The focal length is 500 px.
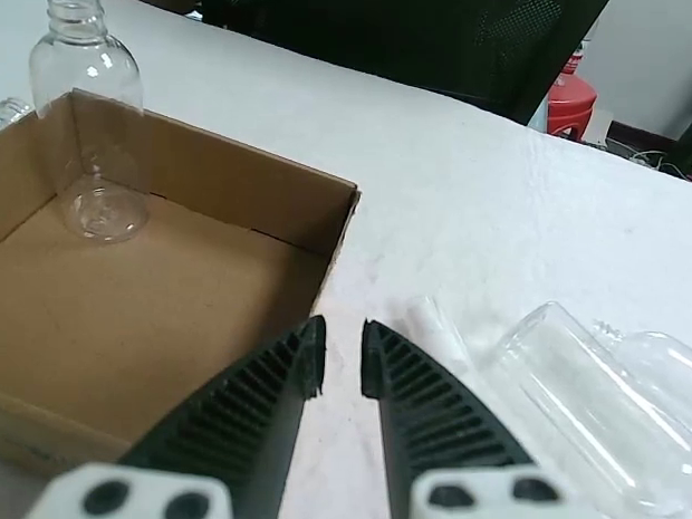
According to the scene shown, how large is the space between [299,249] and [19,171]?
0.14 metres

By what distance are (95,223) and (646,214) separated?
14.98 inches

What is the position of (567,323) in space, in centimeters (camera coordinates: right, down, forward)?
(12.7, 3.7, 28.6)

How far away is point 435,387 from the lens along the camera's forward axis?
111mm

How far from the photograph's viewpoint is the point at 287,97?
39.3cm

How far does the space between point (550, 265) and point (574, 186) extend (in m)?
0.10

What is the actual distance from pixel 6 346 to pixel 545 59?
1.941 ft

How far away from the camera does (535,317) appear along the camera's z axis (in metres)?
0.28

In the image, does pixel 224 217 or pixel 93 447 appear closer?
pixel 93 447

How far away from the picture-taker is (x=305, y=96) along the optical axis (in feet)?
1.31

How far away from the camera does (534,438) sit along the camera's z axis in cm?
23.3

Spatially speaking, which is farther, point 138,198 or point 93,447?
point 138,198

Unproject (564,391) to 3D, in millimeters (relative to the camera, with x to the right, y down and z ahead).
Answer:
(111, 67, 254)

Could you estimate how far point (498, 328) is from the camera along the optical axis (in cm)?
27.6

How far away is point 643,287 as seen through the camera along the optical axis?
1.070ft

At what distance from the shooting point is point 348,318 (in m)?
0.26

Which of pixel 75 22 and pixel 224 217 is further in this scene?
pixel 224 217

